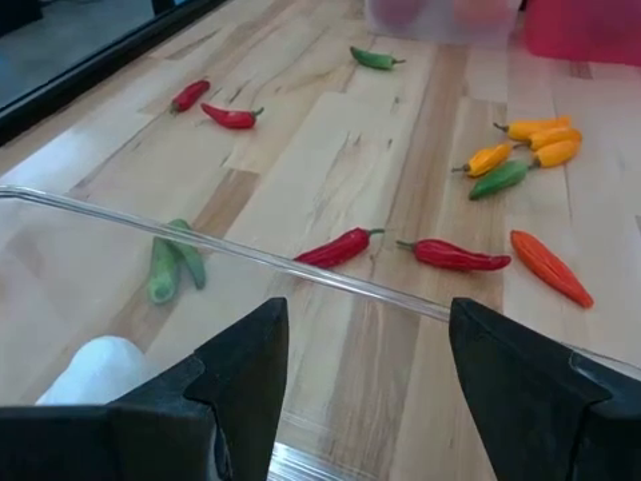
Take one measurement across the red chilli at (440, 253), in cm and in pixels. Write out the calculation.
Actual size ≈ 6.3 cm
Opposite edges: (398, 244), (502, 268)
Size in pixels = √((502 - 398)² + (268 - 244)²) = 107 px
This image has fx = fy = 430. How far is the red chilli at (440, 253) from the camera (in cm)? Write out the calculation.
Distance from the camera = focal length × actual size / size in pixels = 430 × 6.3 / 107 = 25.3 cm
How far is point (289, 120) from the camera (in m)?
0.386
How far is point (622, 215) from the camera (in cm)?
29.7
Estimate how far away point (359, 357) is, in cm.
21.9
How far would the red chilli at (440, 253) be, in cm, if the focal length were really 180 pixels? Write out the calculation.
Distance from the camera = focal length × actual size / size in pixels = 180 × 6.3 / 107 = 10.6 cm
